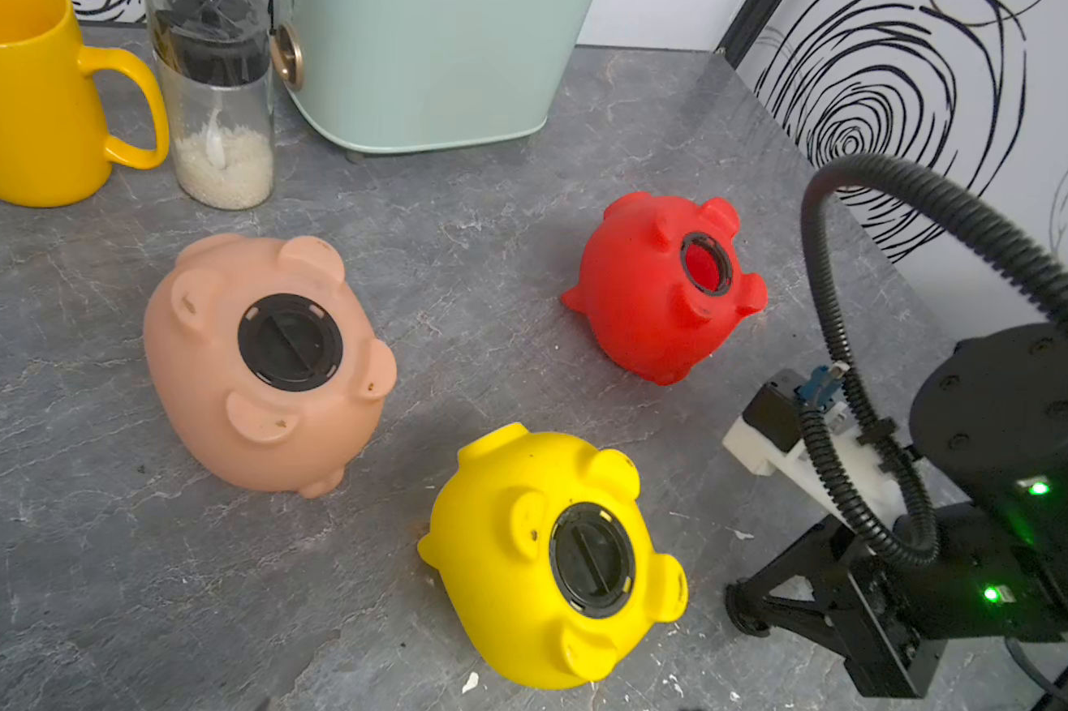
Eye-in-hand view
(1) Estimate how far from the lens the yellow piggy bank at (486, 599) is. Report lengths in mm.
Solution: 232 mm.
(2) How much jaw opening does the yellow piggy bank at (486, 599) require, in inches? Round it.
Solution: Approximately 4 in.
